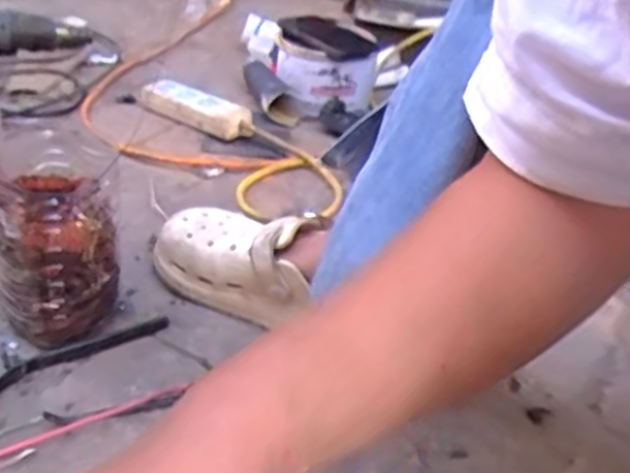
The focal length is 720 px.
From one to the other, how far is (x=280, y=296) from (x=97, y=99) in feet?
1.77

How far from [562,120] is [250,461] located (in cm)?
18.1

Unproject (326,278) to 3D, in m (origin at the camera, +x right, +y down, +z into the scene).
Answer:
(0.007, 0.027, 0.475)

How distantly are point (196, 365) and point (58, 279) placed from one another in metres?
0.13

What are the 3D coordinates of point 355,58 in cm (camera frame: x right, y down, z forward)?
(5.5, -24.3, 98.8)

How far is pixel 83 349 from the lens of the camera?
0.60 meters

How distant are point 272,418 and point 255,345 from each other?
32 millimetres

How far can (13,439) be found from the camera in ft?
1.68

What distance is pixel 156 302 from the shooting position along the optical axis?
66.5cm

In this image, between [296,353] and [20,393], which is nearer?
[296,353]

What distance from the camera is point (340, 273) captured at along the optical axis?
467mm

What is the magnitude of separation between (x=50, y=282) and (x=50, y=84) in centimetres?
54.9

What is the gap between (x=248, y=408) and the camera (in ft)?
0.75

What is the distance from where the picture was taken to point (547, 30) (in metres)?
0.28

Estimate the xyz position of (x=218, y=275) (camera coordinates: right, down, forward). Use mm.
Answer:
(-86, 34, 637)

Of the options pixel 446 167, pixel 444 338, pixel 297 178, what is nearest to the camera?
pixel 444 338

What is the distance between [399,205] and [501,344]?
14.1 centimetres

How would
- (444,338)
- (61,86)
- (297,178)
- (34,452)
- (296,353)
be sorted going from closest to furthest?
(296,353)
(444,338)
(34,452)
(297,178)
(61,86)

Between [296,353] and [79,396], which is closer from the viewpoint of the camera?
[296,353]

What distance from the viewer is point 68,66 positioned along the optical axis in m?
1.07

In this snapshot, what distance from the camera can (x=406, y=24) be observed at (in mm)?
1242

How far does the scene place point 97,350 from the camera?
1.964 feet
